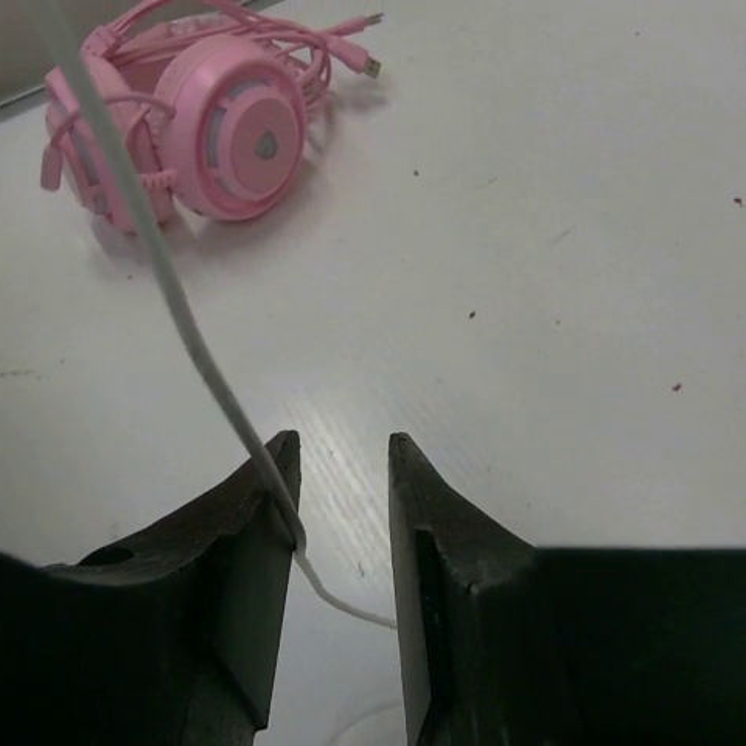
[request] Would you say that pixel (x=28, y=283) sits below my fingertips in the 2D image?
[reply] No
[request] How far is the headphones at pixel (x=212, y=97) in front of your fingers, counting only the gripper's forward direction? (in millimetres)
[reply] 239 millimetres
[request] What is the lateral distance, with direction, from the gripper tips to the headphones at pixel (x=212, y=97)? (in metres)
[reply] Left: 0.078 metres
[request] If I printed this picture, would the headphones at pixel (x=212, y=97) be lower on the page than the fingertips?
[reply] No
